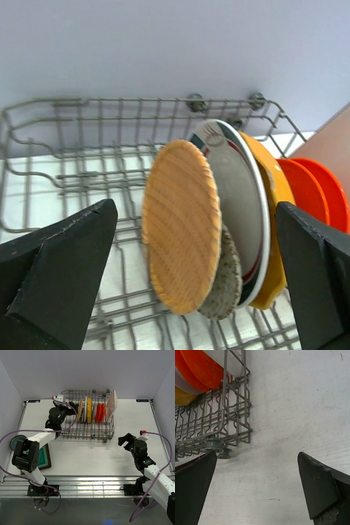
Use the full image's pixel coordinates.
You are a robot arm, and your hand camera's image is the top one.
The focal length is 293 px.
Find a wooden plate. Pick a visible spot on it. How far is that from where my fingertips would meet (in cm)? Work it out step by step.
Where the fingertips would meet: pixel (194, 207), depth ≈ 14.9 cm
Wooden plate: pixel (180, 224), depth ≈ 30.1 cm
Ahead = object depth - fingertip depth = 30.1 - 14.9 = 15.2 cm
Right of the fingertips ≈ -1.9 cm
Down from the fingertips ≈ 3.4 cm
Total distance = √(ahead² + right² + down²) = √(15.2² + (-1.9)² + 3.4²) = 15.7 cm
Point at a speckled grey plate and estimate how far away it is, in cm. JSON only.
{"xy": [229, 279], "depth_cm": 25.5}
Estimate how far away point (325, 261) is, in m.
0.087
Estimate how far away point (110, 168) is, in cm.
45.2
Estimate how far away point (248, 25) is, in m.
0.423
